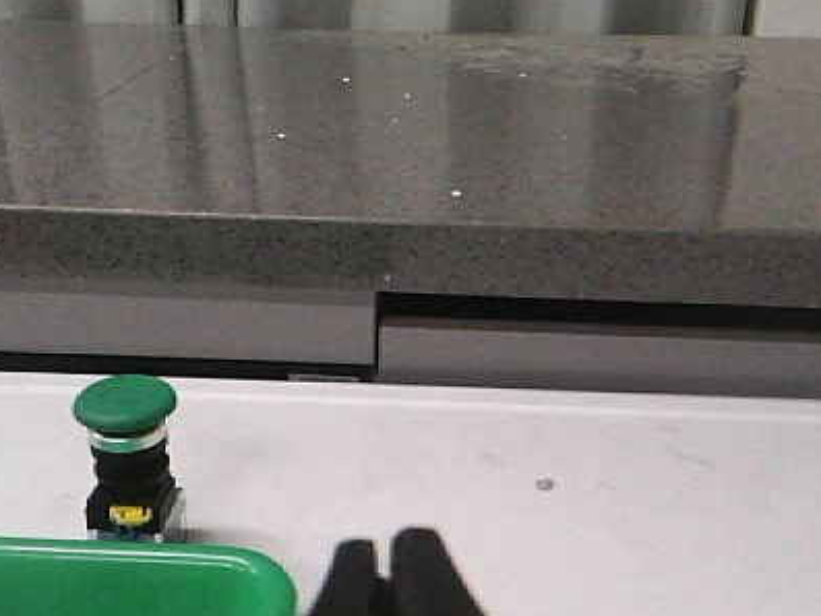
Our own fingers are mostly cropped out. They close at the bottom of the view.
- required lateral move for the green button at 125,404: Left
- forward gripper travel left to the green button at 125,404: 24.9cm
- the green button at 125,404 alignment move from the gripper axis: Left: 10.0cm / down: 8.8cm
